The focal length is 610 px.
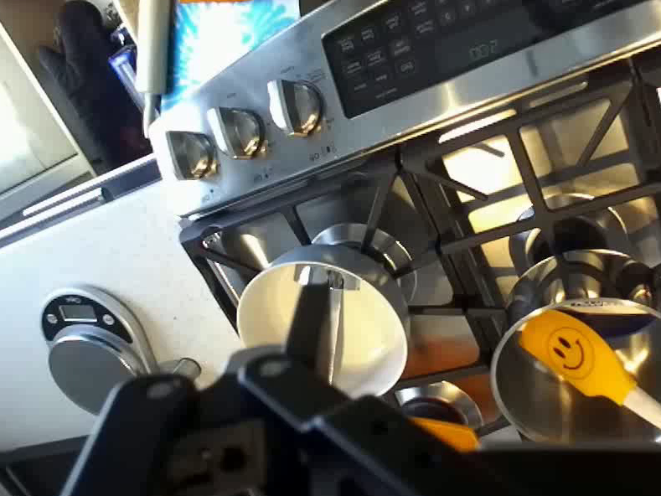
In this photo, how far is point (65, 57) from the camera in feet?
4.730

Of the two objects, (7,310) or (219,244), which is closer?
(219,244)

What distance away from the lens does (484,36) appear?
0.529 meters

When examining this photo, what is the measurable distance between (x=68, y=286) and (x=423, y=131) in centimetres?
56.0

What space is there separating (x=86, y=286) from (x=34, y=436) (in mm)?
376

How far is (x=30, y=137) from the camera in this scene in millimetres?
1612

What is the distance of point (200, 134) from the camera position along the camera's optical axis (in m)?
0.663

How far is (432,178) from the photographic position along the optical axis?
58.8cm

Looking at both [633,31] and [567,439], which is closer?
[633,31]

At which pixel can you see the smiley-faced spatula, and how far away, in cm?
(580,357), 54.0 cm

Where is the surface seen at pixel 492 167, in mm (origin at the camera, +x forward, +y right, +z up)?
(580, 156, 78)

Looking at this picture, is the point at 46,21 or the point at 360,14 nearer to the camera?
the point at 360,14

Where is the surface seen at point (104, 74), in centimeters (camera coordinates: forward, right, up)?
(143.1, -50.7, 39.2)

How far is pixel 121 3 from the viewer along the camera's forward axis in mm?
1305

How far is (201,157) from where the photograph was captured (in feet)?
2.195

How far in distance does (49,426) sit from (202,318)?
0.417m

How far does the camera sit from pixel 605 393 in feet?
1.727

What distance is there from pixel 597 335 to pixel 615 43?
255mm
